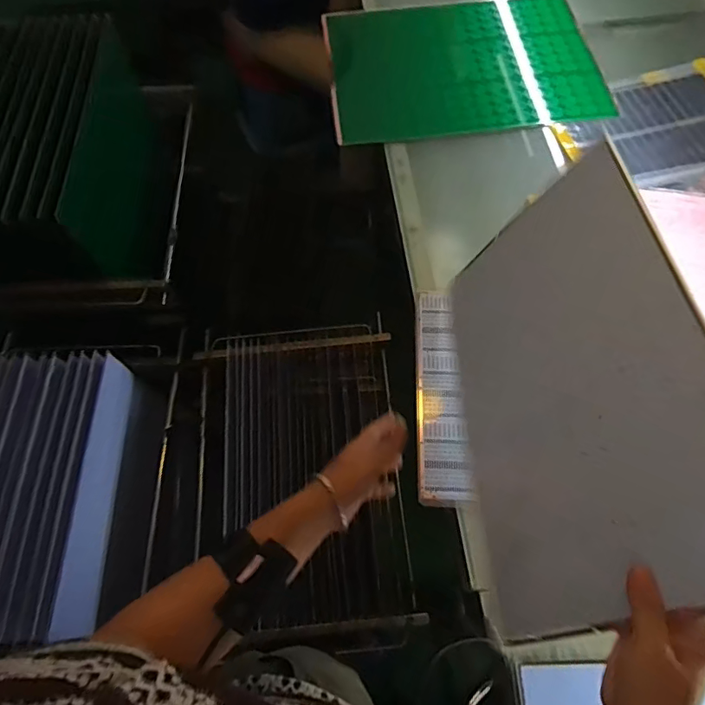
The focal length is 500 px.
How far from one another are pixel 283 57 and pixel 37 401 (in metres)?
1.098

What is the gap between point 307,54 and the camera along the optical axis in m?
1.363

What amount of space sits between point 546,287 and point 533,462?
0.639 ft

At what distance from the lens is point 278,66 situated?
1407mm

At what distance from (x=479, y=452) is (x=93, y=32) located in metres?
1.078

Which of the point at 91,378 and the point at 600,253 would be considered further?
the point at 91,378

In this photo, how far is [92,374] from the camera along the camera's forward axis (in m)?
0.894

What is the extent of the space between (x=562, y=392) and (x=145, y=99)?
47.53 inches

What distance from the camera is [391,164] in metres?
0.932

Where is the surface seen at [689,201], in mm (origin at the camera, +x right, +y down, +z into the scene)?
(572, -256, 854)

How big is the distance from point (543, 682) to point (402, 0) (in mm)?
1298

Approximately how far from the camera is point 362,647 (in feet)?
2.636

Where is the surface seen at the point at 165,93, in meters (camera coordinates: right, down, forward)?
(-0.458, -0.635, 1.236)

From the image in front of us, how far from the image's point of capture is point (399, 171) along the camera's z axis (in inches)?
36.64

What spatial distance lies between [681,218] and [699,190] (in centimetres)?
7.4

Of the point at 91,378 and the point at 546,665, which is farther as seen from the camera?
the point at 91,378

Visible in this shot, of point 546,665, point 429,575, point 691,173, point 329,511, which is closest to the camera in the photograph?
point 329,511

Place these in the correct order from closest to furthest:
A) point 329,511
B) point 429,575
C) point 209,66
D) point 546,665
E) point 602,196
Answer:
point 329,511 → point 602,196 → point 546,665 → point 429,575 → point 209,66

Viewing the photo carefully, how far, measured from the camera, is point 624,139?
37.03 inches

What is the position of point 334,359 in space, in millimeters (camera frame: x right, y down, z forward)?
(-34, 14, 951)

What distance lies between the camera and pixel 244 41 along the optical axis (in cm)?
145.0

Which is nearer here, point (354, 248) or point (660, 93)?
point (660, 93)

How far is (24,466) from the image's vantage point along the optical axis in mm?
815
